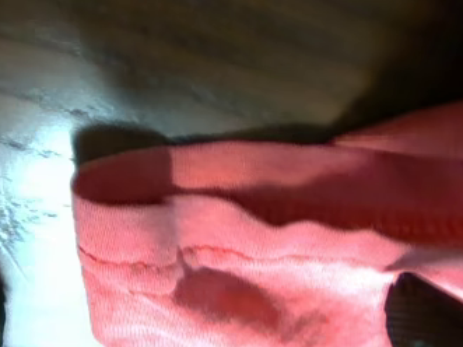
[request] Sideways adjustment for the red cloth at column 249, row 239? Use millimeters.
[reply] Right: 12mm.
